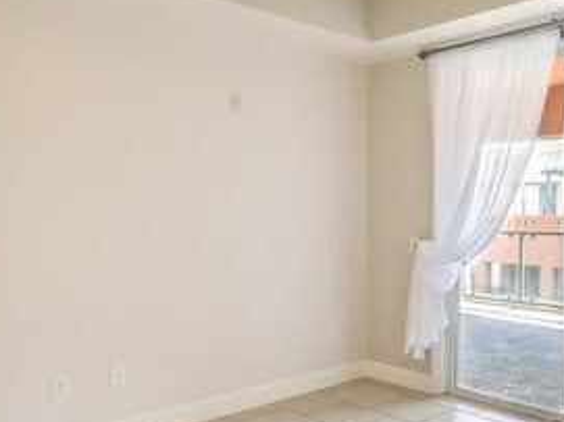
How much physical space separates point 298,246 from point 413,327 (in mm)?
1117

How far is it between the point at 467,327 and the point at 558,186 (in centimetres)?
136

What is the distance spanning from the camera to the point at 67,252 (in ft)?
11.4

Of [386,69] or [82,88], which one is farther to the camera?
[386,69]

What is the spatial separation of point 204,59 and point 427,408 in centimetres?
296

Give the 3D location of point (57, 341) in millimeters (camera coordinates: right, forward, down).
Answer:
(-1278, 3431, 768)

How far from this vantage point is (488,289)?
432 cm

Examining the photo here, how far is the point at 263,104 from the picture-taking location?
4397 mm

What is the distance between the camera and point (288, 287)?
453 centimetres

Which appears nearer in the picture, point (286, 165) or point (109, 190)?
point (109, 190)

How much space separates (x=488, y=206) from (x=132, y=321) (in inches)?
99.9

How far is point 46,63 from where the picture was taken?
3.45 meters

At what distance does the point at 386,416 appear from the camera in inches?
155

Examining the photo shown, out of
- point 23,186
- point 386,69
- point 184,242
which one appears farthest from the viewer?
point 386,69

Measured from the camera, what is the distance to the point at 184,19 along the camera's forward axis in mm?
3953

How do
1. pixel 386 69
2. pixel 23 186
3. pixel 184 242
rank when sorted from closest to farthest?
1. pixel 23 186
2. pixel 184 242
3. pixel 386 69

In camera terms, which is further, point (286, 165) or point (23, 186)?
point (286, 165)

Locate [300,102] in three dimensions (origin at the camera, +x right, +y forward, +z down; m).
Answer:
(0.17, 4.62, -0.84)

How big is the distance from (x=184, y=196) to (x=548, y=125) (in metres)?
2.55

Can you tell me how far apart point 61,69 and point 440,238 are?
2775mm

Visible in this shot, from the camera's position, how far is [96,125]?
3608mm

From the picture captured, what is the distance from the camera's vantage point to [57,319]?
3.44 metres

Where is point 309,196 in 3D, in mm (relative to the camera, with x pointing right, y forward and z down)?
(240, 4667, -107)
